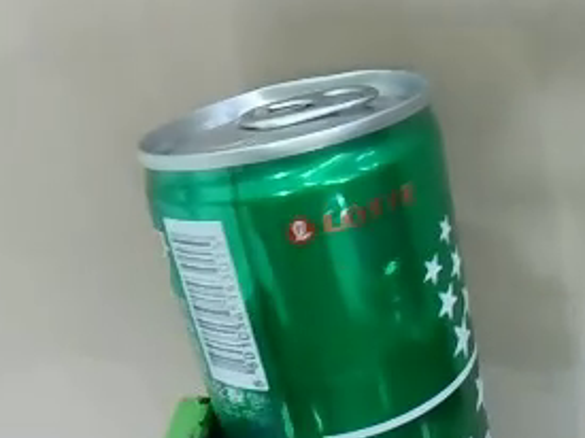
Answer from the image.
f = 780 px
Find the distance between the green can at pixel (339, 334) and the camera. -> The camera is 11.9 centimeters from the green can at pixel (339, 334).
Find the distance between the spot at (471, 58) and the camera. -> The camera is 15.0 centimeters from the spot at (471, 58).
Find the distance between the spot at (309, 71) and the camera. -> The camera is 16.6 centimeters from the spot at (309, 71).
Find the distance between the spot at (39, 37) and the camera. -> The camera is 19.5 centimeters from the spot at (39, 37).
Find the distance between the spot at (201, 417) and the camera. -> The camera is 14.1 centimeters from the spot at (201, 417).
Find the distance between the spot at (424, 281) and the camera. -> The camera is 12.1 centimeters from the spot at (424, 281).
